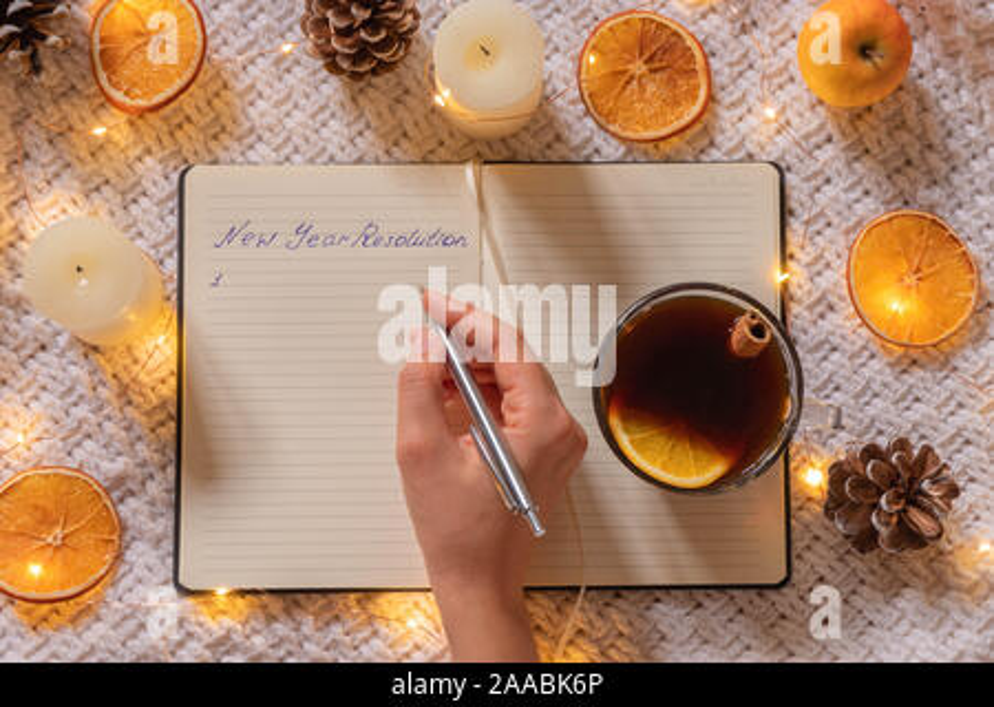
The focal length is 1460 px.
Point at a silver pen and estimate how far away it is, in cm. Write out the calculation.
Location: (491, 438)
Edges: (429, 317), (537, 535)
Apparent size = sqrt((537 - 429)**2 + (535 - 317)**2) = 243 px
Real size ~ 10.5 cm
Distance from the camera = focal length * real size / apparent size = 1460 * 10.5 / 243 = 63.1 cm
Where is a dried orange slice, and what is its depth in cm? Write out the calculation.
Location: (911, 279)
Edges: (878, 219), (946, 336)
Apparent size = sqrt((946 - 878)**2 + (336 - 219)**2) = 135 px
Real size ~ 6.4 cm
Distance from the camera = focal length * real size / apparent size = 1460 * 6.4 / 135 = 69.2 cm
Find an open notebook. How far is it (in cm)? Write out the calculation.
Location: (339, 394)
Edges: (184, 389), (776, 310)
Apparent size = sqrt((776 - 184)**2 + (389 - 310)**2) = 597 px
Real size ~ 28.2 cm
Distance from the camera = focal length * real size / apparent size = 1460 * 28.2 / 597 = 69.0 cm
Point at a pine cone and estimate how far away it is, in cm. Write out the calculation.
Location: (889, 496)
Edges: (825, 502), (957, 491)
Apparent size = sqrt((957 - 825)**2 + (502 - 491)**2) = 132 px
Real size ~ 6.1 cm
Distance from the camera = focal length * real size / apparent size = 1460 * 6.1 / 132 = 67.5 cm
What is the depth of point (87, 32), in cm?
70.2
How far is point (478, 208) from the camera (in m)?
0.69
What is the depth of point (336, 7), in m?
0.66
